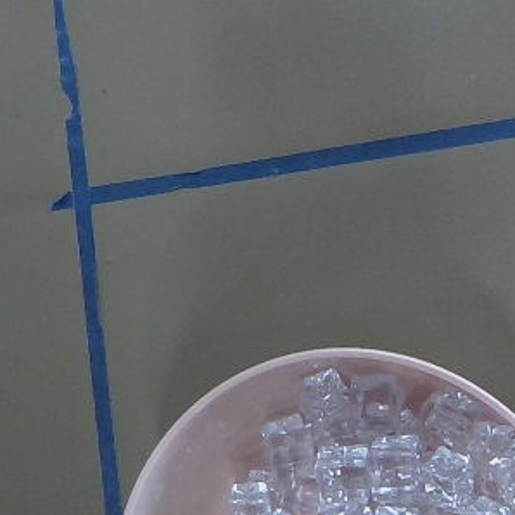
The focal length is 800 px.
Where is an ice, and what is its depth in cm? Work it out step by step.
Location: (394, 455)
Endpoints: (394, 436), (394, 503)
Apparent size = 503 - 436 = 67 px
Actual size ≈ 3.0 cm
Depth = focal length * actual size / apparent size = 800 * 3.0 / 67 = 35.8 cm
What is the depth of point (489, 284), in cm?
41.3
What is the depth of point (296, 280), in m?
0.43
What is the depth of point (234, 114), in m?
0.44
